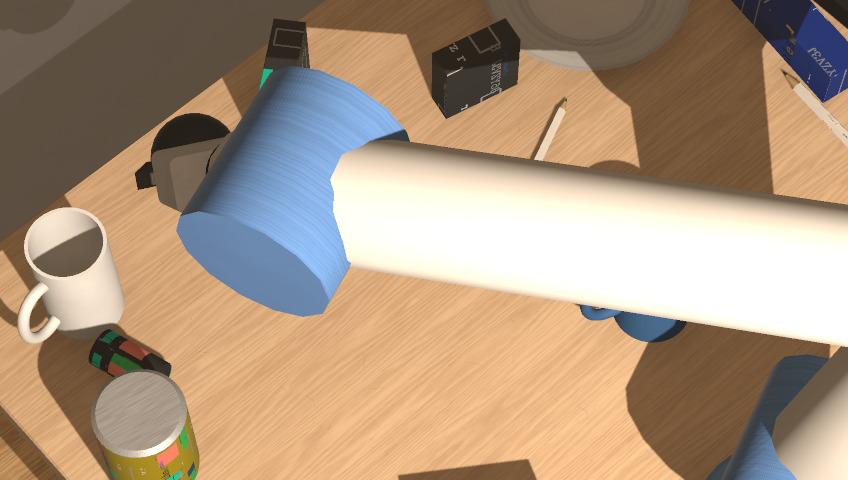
(1) is the camera less than 1.1 m away from pixel 147,455
Solution: No
(2) How far from the battery located at 123,356 is the box located at 475,68?
Solution: 0.39 m
(3) quick q: the mug located at 78,295 under 2.1 m from the cam?
Solution: Yes
(4) What depth does the camera see pixel 70,229 at?
Solution: 1.71 m
(5) Give me the depth of the box located at 475,68.
Solution: 1.80 m
(6) Need depth of the battery located at 123,356 from the camera.
Solution: 1.71 m
